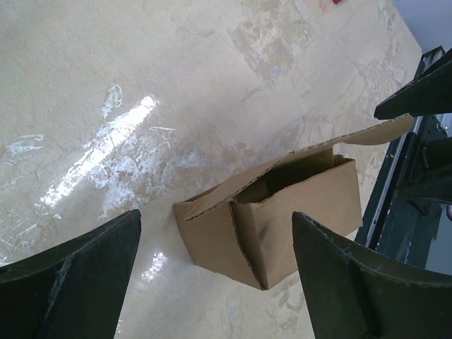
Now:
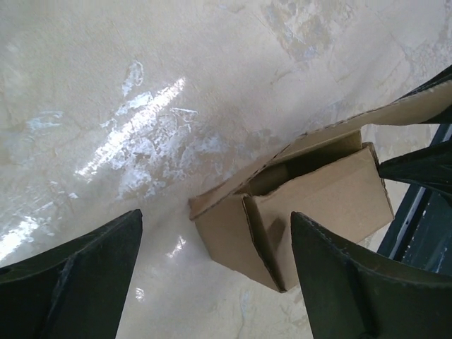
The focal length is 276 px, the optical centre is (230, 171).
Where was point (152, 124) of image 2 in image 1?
[133, 143]
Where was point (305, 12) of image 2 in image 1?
[268, 35]
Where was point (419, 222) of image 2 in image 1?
[384, 221]
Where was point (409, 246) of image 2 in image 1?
[378, 244]
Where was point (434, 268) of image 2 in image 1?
[402, 262]
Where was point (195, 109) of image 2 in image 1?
[174, 127]
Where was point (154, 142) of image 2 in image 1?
[135, 160]
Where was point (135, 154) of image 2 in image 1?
[117, 172]
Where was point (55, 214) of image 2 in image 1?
[39, 236]
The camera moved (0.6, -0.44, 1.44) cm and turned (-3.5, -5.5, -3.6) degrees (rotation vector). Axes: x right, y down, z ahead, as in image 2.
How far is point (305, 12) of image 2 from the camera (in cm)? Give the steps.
Same point in image 1: (268, 35)
Lens distortion: small
Corrected for the turn = (268, 35) rotated by (3.5, 5.5, 3.6) degrees = (307, 14)
Parallax in x = 307 - 305 = 2 px, too small to triangulate
Estimated depth ≈ 31.4 cm
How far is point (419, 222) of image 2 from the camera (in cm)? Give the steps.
Same point in image 1: (384, 221)
Lens distortion: small
Corrected for the turn = (384, 221) rotated by (3.5, 5.5, 3.6) degrees = (416, 217)
Parallax in y = 217 - 222 = -5 px, too small to triangulate
Estimated depth ≈ 37.2 cm
